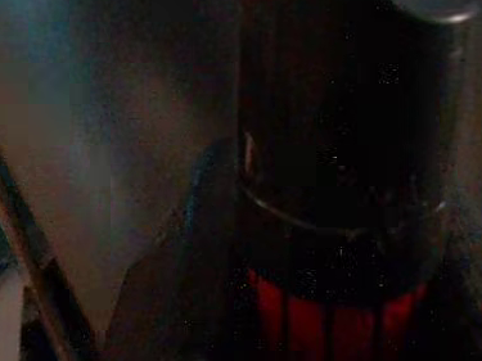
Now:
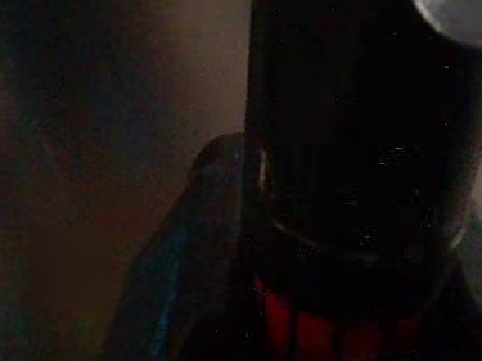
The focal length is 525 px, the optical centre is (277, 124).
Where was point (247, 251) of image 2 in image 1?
on the gripper
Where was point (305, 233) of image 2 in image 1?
on the gripper
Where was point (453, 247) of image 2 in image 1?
on the gripper
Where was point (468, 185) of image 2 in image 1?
on the gripper
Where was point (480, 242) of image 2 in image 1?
on the gripper
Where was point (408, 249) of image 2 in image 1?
on the gripper
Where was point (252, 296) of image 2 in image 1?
on the gripper
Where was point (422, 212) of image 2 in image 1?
on the gripper
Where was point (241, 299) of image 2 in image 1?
on the gripper
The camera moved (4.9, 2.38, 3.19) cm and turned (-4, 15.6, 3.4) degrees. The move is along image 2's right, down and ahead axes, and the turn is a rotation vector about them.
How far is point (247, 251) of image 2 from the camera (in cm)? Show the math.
Same point in image 1: it moves with the camera, so can't triangulate
Depth ≈ 6.4 cm
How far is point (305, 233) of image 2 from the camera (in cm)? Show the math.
Same point in image 1: it moves with the camera, so can't triangulate
Depth ≈ 5.7 cm
